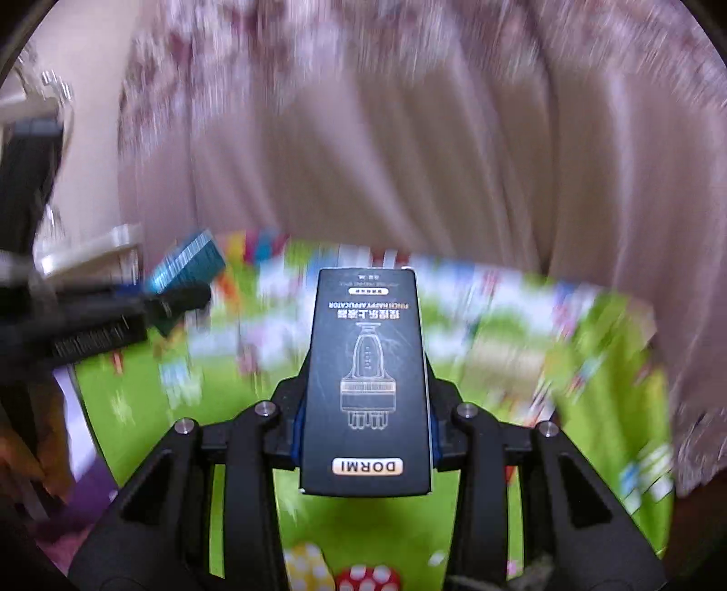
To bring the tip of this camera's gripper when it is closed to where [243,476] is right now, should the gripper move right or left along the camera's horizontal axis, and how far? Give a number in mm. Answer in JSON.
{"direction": "left", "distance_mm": 31}

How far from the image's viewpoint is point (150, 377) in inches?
12.69

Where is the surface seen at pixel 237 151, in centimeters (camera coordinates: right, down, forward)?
(-35.2, -36.2, 63.8)

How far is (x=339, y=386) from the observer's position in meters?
0.084

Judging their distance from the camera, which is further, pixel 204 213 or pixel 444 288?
pixel 204 213

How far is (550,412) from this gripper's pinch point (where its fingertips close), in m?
0.287

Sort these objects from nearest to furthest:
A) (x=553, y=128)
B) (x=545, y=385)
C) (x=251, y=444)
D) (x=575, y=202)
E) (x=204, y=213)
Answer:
(x=251, y=444)
(x=545, y=385)
(x=553, y=128)
(x=575, y=202)
(x=204, y=213)

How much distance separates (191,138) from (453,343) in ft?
2.605

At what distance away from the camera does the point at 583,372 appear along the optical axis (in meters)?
0.293

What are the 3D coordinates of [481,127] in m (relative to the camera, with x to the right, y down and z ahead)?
(0.213, -0.291, 0.427)

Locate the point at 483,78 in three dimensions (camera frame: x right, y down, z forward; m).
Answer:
(0.222, -0.393, 0.391)

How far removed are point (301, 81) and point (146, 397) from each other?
661 mm

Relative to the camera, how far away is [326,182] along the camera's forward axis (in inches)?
23.41

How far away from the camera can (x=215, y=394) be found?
0.312 m

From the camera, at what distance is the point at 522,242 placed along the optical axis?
1.649 feet

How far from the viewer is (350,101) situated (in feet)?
1.634

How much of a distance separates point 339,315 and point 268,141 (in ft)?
2.240

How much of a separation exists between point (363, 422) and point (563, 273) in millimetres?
573

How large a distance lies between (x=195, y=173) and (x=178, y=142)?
19.5cm

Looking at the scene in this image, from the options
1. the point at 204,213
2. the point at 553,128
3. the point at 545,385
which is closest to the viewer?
the point at 545,385

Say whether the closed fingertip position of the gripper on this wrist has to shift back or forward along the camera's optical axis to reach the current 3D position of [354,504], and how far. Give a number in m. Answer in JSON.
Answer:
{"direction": "forward", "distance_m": 0.057}

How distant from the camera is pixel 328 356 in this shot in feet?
0.295

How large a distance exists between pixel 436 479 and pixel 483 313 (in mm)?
362

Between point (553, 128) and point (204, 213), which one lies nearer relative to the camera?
point (553, 128)

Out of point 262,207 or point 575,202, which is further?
point 262,207

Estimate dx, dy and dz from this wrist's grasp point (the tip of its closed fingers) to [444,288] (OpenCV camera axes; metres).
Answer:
(0.162, -0.028, 0.449)

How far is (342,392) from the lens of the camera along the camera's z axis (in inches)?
3.24
